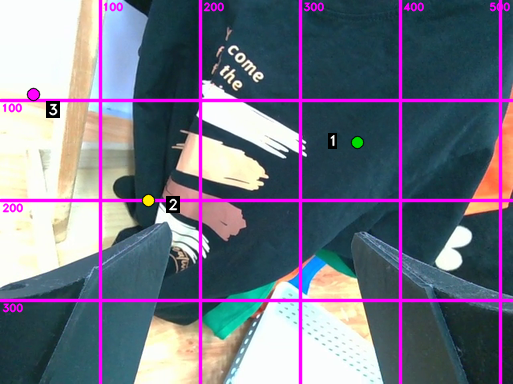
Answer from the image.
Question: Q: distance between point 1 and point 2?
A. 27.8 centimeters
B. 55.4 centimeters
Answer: A. 27.8 centimeters

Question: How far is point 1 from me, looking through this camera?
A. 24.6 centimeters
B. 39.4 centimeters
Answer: A. 24.6 centimeters

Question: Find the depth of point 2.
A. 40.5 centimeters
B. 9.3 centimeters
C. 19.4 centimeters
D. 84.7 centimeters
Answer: A. 40.5 centimeters

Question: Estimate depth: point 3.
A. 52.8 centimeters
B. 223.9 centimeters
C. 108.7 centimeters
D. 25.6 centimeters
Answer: A. 52.8 centimeters

